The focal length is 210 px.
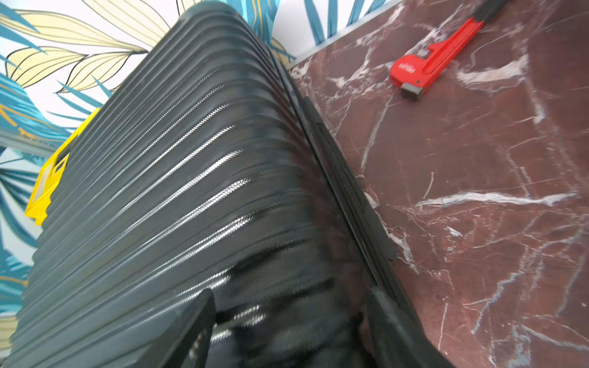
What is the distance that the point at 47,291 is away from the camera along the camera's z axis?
0.193 meters

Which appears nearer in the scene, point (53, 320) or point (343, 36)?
point (53, 320)

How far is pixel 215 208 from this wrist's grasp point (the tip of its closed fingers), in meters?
0.064

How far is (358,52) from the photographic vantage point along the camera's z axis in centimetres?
36.6

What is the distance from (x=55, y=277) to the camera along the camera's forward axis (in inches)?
7.61

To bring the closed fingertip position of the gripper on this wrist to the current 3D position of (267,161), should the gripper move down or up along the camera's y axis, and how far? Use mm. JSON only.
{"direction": "up", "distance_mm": 62}

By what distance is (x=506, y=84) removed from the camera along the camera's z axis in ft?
0.812

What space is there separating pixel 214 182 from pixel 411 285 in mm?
246

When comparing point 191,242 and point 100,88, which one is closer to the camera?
point 191,242

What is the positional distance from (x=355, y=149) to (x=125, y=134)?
0.961ft

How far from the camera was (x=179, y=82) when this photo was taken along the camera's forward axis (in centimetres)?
19.1

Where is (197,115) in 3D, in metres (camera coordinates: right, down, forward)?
(-0.071, -0.047, 0.158)

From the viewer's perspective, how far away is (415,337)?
6.6 centimetres

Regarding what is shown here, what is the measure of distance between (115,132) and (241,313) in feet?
0.799

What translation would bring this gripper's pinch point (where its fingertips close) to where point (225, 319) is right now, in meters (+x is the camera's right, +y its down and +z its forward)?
(-0.031, 0.011, 0.004)

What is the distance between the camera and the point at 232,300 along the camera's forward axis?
0.101m

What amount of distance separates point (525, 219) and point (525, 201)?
1.8cm

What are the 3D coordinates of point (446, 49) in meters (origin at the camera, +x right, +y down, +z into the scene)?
(0.214, -0.168, 0.281)

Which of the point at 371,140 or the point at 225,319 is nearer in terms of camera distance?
the point at 225,319

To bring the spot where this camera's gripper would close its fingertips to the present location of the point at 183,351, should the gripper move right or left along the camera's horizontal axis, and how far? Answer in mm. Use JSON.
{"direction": "left", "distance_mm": 36}

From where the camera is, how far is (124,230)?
0.535ft

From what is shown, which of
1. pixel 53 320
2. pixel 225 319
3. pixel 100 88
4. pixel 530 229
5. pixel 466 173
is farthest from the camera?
pixel 100 88

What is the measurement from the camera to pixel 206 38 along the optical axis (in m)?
0.193

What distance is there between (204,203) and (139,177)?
0.291 feet

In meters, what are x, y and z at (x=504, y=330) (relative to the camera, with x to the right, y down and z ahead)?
(0.204, 0.132, 0.196)

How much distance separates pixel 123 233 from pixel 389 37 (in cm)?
43.7

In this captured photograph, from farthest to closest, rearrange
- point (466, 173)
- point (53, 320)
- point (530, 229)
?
point (466, 173), point (530, 229), point (53, 320)
